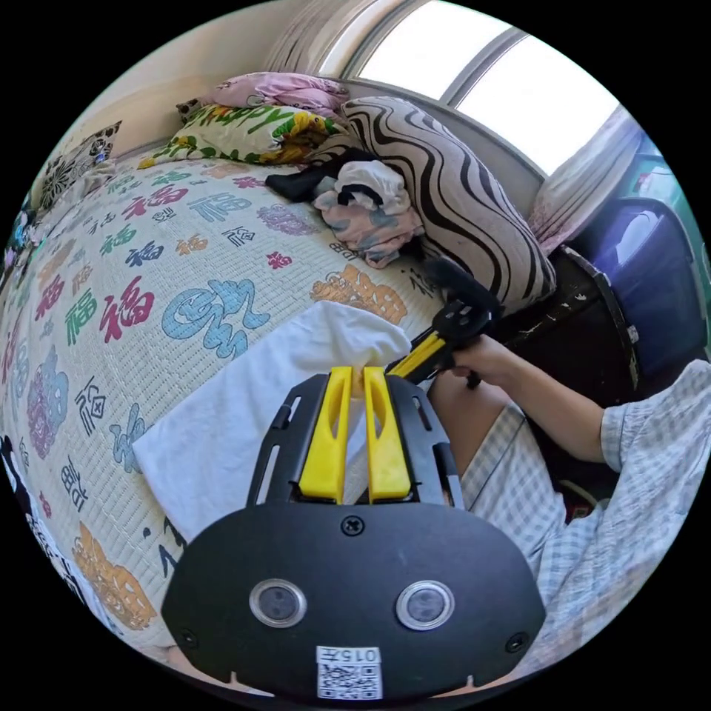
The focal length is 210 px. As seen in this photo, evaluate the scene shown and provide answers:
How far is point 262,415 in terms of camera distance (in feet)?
0.702

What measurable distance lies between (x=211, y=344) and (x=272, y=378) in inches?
3.72

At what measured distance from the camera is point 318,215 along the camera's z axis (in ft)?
1.432

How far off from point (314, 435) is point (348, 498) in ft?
0.705

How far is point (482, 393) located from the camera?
0.294m

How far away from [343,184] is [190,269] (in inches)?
14.03

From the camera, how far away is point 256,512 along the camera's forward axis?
4.6 cm

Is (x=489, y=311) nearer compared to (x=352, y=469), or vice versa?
(x=489, y=311)

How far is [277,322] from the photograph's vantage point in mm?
274

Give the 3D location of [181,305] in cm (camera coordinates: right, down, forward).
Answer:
(-24.7, -8.2, 22.1)

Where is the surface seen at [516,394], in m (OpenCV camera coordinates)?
(0.220, 0.042, 0.238)

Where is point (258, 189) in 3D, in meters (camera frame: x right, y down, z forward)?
(-0.274, -0.478, 0.407)

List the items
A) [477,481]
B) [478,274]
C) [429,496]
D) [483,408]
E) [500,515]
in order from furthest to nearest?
[478,274] → [483,408] → [477,481] → [500,515] → [429,496]

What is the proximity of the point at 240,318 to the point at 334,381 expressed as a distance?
0.218 m

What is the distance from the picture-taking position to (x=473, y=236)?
1.088 feet

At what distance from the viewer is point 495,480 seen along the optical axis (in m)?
0.215

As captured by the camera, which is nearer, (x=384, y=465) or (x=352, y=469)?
(x=384, y=465)

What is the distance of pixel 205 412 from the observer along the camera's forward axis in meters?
0.189

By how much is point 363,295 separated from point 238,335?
8.70 inches

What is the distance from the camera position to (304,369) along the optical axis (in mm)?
251

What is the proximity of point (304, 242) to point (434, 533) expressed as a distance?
45.2 centimetres

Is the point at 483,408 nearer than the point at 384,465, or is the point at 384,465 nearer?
the point at 384,465

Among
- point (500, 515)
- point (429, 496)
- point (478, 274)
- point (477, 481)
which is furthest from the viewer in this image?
point (478, 274)
